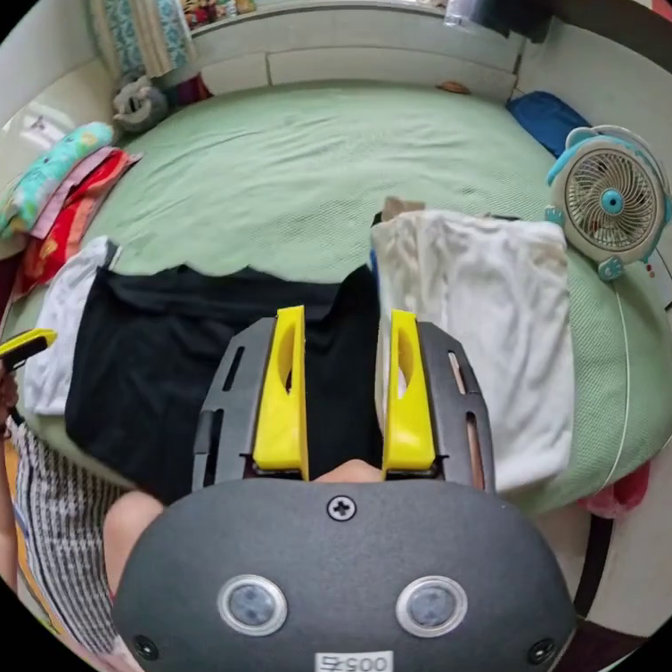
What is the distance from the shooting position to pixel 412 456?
6.2 cm

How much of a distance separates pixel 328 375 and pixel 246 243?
26.9cm

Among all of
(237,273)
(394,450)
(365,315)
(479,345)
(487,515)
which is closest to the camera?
(487,515)

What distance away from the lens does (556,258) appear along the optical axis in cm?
20.9

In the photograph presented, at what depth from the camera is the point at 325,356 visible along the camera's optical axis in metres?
0.313

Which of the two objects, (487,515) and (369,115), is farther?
(369,115)

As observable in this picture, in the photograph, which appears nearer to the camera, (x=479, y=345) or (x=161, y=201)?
(x=479, y=345)

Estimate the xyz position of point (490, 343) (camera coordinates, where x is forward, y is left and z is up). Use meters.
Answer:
(0.201, -0.141, -0.008)

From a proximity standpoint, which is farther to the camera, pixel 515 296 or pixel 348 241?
pixel 348 241

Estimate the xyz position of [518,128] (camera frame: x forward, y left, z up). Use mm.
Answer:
(580, -694, 789)

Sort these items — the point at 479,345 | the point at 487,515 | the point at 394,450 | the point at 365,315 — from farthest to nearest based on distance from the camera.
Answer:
1. the point at 365,315
2. the point at 479,345
3. the point at 394,450
4. the point at 487,515

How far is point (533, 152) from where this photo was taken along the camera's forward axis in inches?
19.93

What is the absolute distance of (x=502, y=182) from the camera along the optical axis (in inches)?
17.06

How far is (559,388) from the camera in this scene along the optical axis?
8.02 inches

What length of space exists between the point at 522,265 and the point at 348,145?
1.731 feet

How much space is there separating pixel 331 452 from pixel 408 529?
24.1cm

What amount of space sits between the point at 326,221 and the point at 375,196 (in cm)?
11.2

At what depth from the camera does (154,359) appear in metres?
0.334

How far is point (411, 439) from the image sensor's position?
66 millimetres

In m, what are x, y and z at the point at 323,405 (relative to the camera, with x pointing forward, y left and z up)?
(0.290, 0.015, -0.083)

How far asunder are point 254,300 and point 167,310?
0.160m

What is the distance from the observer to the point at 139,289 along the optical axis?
37.4 cm

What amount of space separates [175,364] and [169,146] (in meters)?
0.864
